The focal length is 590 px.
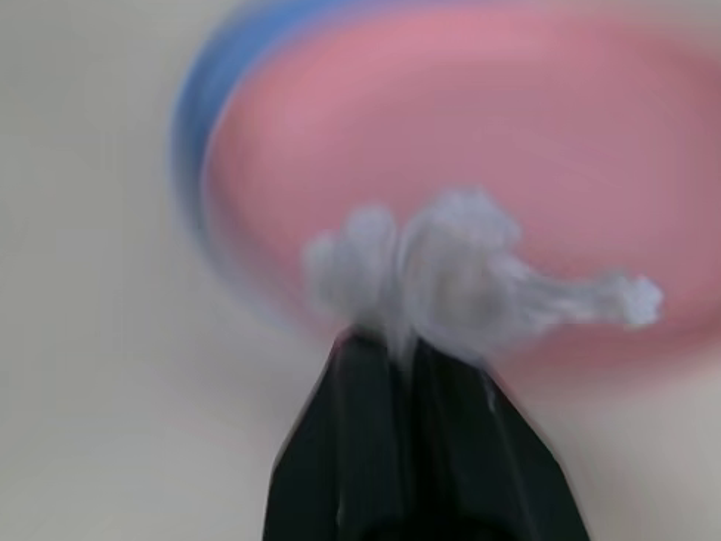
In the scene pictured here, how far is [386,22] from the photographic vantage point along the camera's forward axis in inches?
10.35

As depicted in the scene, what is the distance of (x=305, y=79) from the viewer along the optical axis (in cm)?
24.3

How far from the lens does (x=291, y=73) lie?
24.3 centimetres

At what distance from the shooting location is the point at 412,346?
0.079m

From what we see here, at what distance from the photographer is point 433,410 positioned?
0.228 ft

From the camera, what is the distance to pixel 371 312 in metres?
0.083

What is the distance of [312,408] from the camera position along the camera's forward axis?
7.2 centimetres

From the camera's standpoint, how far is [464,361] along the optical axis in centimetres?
7.5

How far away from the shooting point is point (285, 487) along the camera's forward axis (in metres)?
0.064
